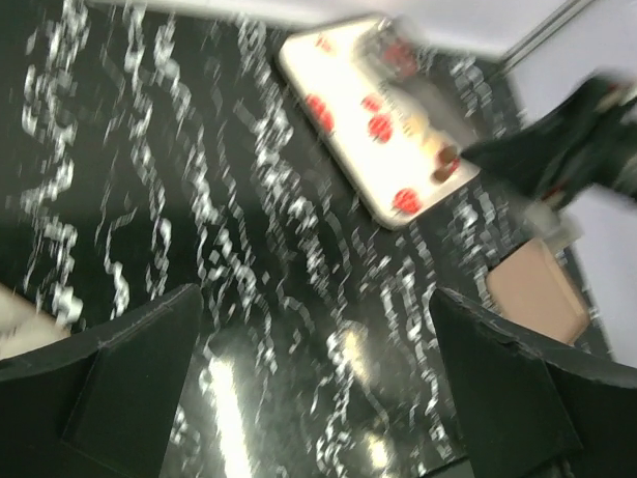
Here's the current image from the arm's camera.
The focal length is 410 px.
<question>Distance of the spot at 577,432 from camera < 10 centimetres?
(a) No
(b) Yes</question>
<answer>b</answer>
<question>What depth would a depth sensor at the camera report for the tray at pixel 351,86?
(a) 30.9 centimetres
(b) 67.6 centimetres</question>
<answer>b</answer>
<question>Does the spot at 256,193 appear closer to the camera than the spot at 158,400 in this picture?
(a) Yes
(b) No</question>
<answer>b</answer>
